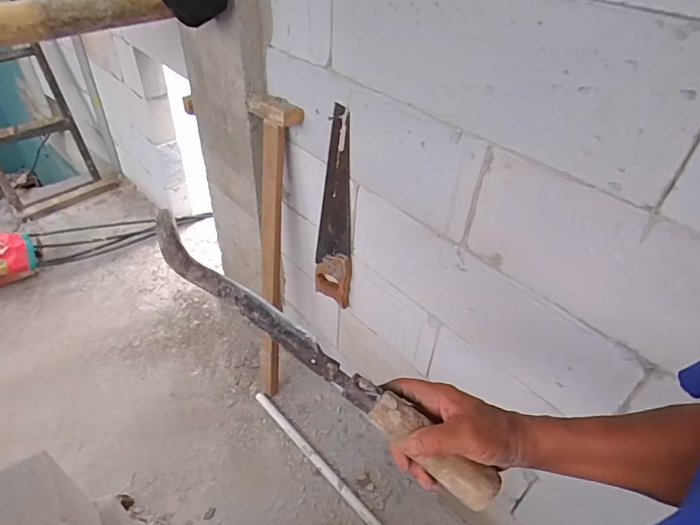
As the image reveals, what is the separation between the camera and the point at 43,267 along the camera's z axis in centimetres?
178.4

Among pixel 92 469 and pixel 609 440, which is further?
pixel 92 469

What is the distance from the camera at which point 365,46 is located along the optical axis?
78.4 cm

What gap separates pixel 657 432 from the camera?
41.6 cm

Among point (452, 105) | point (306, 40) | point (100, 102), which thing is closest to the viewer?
point (452, 105)

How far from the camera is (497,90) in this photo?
0.64 metres

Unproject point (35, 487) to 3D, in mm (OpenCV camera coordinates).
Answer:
(-349, 249, 496)

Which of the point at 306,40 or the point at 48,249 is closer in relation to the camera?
the point at 306,40

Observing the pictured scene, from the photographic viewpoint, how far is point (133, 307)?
1.76 m

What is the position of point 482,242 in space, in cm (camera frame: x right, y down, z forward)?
(22.2, -3.4, 79.2)

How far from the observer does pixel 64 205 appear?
213.8 centimetres

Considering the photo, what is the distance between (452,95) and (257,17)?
500 mm

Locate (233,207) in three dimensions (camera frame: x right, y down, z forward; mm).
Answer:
(-359, -170, 1411)

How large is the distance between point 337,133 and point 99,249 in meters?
1.44

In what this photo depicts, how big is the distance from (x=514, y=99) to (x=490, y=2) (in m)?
0.12

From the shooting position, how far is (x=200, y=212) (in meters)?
2.13

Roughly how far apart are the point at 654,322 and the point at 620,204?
0.521ft

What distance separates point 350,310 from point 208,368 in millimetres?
641

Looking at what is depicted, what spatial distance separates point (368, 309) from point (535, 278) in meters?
0.50

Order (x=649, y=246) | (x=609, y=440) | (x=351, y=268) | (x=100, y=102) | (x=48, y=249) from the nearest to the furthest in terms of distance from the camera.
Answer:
(x=609, y=440) < (x=649, y=246) < (x=351, y=268) < (x=48, y=249) < (x=100, y=102)

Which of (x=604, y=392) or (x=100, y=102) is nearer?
(x=604, y=392)

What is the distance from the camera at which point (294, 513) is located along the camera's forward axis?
4.096 feet

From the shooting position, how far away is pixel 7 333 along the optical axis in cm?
167.7
